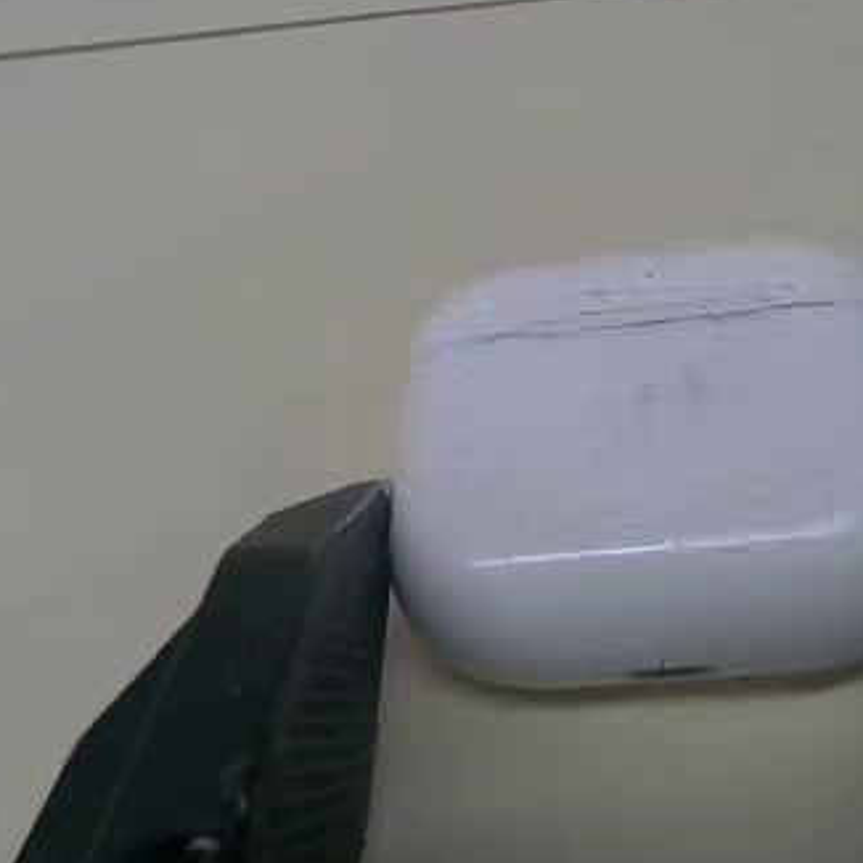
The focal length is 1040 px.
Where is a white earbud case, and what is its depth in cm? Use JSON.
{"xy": [660, 467], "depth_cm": 9.0}
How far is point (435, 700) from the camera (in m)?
0.101
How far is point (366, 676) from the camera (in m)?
0.084
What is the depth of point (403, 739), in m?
0.098
